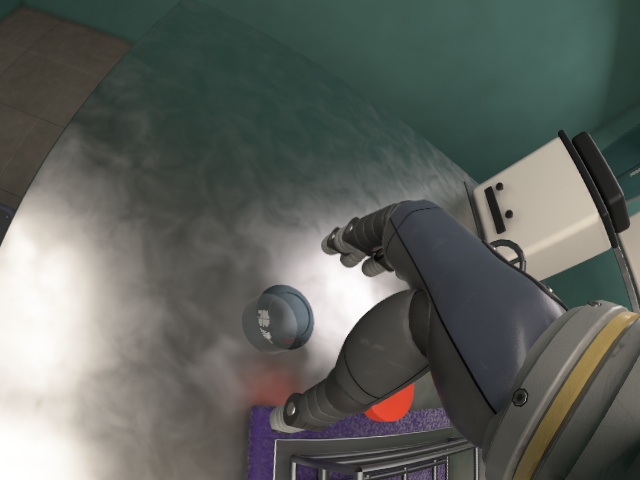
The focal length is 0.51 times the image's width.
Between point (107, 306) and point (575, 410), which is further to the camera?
point (107, 306)

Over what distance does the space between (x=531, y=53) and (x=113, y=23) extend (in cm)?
252.2

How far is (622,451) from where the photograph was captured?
1.06 inches

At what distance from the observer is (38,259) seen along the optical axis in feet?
0.801

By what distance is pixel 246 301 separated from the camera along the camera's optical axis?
0.378m

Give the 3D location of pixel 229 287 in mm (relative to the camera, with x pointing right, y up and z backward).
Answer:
(-106, -56, -372)

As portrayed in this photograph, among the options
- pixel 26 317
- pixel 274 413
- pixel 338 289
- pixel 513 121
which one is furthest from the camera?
pixel 513 121

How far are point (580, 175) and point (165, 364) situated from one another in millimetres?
970

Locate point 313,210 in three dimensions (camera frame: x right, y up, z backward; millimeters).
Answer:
(-10, 46, -511)

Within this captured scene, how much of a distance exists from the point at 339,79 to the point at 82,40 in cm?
169.4

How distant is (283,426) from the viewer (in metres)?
0.140

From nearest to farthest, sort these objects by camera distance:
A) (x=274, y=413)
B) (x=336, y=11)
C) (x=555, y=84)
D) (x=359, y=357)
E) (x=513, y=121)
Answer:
(x=359, y=357) → (x=274, y=413) → (x=336, y=11) → (x=555, y=84) → (x=513, y=121)

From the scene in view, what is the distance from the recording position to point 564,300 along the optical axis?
1.802m

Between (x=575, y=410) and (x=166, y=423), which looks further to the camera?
(x=166, y=423)

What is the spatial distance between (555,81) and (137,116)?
7.727 ft

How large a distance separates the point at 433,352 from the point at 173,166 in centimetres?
39.9

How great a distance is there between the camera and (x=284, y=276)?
0.426m

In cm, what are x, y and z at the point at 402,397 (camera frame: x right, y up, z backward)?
(7.9, -15.1, -28.2)

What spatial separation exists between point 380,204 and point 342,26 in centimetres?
139.3

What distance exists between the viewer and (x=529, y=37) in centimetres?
138.4

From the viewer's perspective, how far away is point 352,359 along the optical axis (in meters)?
0.105

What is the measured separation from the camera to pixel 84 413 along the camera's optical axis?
21.8 cm

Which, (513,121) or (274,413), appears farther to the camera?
(513,121)
